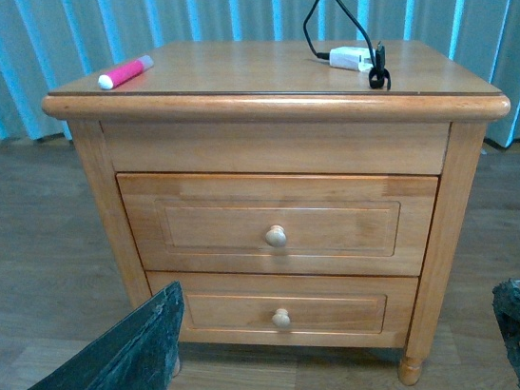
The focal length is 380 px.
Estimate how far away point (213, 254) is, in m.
0.49
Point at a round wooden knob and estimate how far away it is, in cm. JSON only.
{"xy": [276, 239], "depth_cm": 45.3}
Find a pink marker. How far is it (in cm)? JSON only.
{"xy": [125, 72], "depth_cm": 43.2}
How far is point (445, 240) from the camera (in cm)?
46.8
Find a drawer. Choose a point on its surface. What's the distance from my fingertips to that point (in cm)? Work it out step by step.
Where the fingertips would meet: pixel (330, 291), depth ≈ 10.0 cm
Drawer: pixel (196, 223), depth ≈ 47.0 cm
Ahead = object depth − fingertip depth = 47.0 − 10.0 = 37.0 cm
Right of the fingertips ≈ -13.8 cm
Down from the fingertips ≈ -0.2 cm
Straight-line distance = √(ahead² + right² + down²) = √(37.0² + (-13.8)² + (-0.2)²) = 39.5 cm
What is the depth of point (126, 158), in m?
0.43
